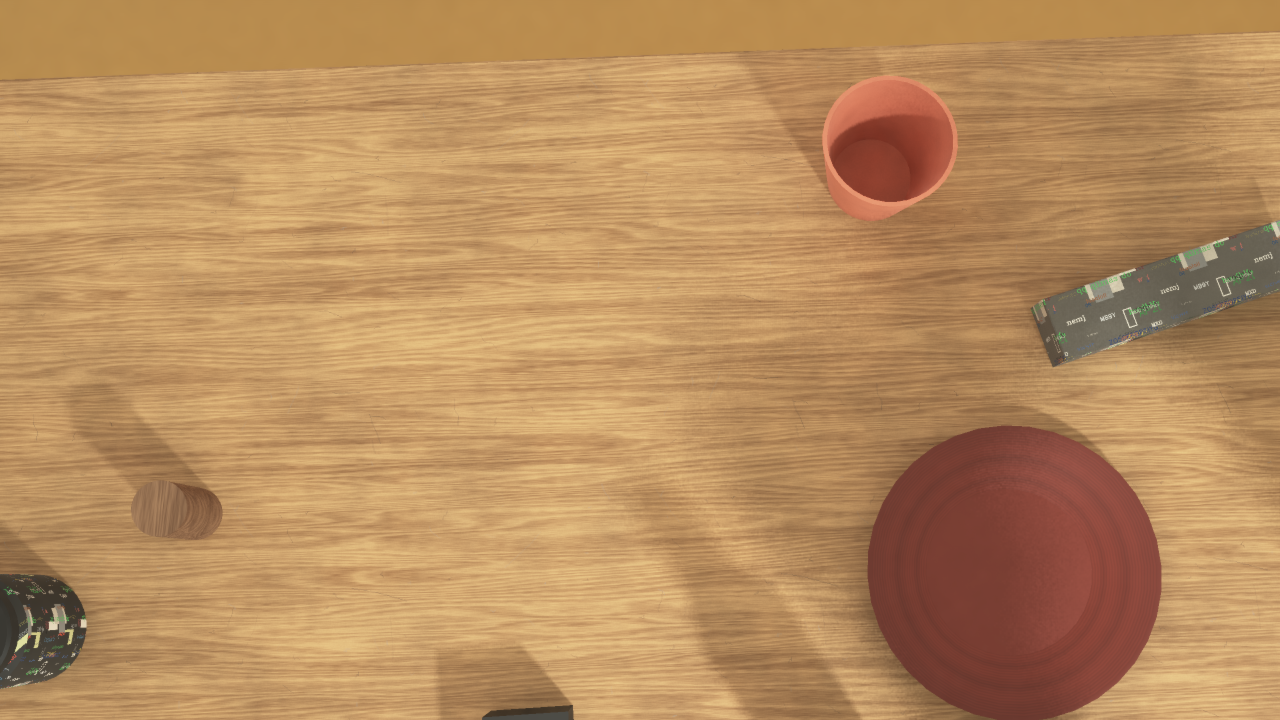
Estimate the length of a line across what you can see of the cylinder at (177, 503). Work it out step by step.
True size ~ 3.5 cm
Edge pixels: (173, 537), (180, 484)
Size in pixels = sqrt((180 - 173)**2 + (537 - 484)**2) = 53 px
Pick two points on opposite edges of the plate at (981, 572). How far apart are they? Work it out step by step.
True size ~ 19.9 cm
Edge pixels: (868, 572), (1160, 572)
Size in pixels = 1160 - 868 = 292 px
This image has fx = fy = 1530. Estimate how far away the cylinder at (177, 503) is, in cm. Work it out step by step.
Depth = focal length * true size / size in pixels = 1530 * 3.5 / 53 = 101.0 cm
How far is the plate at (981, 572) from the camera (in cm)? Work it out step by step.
Depth = focal length * true size / size in pixels = 1530 * 19.9 / 292 = 104.3 cm
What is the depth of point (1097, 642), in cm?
104.7
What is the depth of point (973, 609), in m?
1.06
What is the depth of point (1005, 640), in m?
1.05
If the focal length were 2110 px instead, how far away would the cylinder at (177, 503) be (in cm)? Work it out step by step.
Depth = focal length * true size / size in pixels = 2110 * 3.5 / 53 = 139.3 cm
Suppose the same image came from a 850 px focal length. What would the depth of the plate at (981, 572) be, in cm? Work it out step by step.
Depth = focal length * true size / size in pixels = 850 * 19.9 / 292 = 57.9 cm
